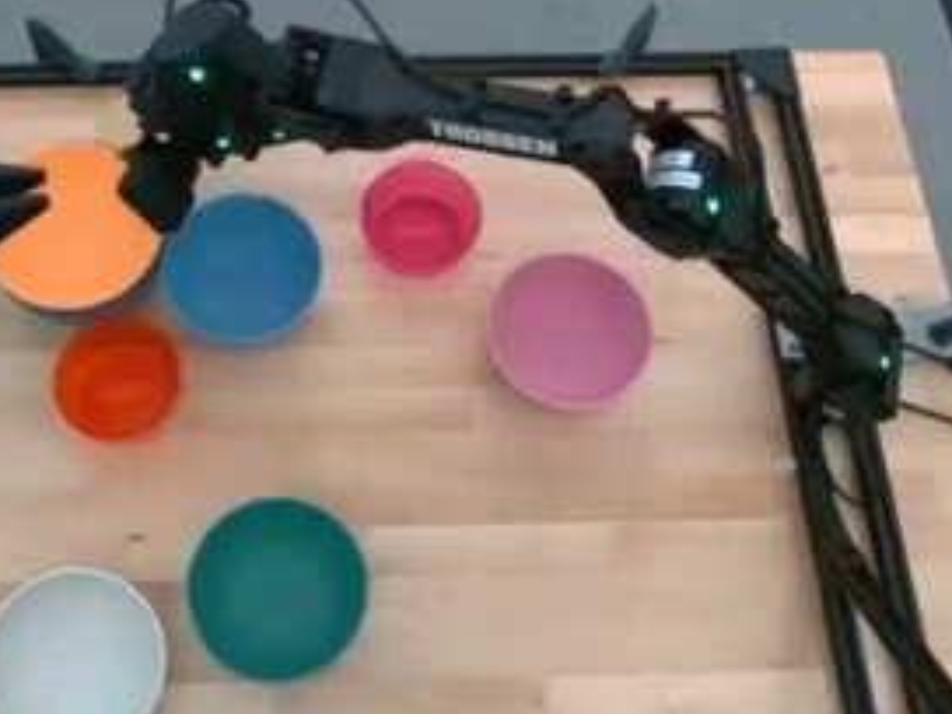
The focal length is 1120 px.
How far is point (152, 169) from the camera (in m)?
0.88
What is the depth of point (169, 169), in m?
0.89
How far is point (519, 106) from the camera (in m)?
0.77
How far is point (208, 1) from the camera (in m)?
0.81
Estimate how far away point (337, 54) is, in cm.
80.6
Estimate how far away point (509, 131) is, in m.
0.77
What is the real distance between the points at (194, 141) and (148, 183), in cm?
5.7
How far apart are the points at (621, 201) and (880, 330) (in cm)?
30.7
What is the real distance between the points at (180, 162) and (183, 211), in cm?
4.1
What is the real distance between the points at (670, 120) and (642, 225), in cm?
7.8
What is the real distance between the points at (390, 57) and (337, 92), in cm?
4.8
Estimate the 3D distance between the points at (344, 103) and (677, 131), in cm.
24.3
